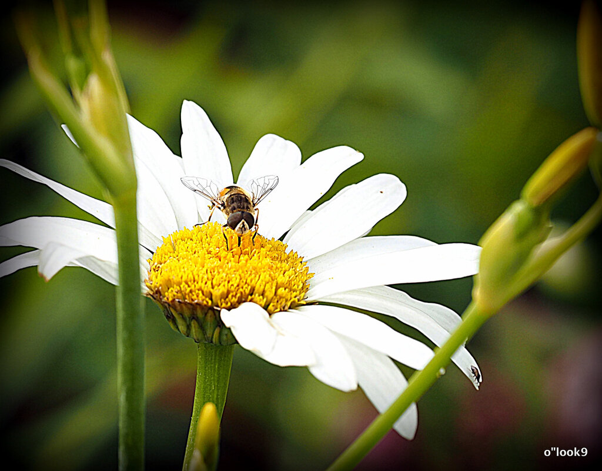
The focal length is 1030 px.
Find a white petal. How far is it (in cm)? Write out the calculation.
Pixel: (397, 269)
Edges: (310, 281), (478, 255)
Size in pixels = √((478 − 310)² + (281 − 255)²) = 170 px
Actual size ≈ 2.4 cm
Distance from the camera = focal length × actual size ÷ size in pixels = 1030 × 2.4 ÷ 170 = 14.5 cm
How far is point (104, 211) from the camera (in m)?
0.155
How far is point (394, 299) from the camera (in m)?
0.147
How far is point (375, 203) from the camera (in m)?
0.164
